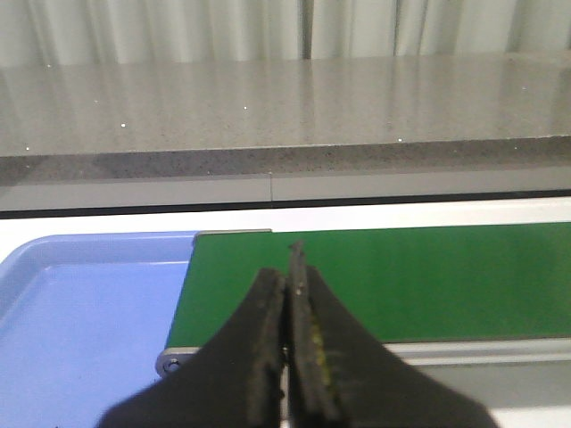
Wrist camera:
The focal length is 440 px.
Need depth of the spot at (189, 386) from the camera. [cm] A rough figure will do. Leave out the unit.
6
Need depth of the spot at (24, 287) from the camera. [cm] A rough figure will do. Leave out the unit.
46
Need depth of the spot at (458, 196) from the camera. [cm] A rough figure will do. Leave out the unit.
62
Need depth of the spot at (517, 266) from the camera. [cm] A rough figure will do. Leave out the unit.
38
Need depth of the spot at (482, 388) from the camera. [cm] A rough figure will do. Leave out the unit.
35
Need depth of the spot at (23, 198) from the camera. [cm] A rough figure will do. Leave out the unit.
59
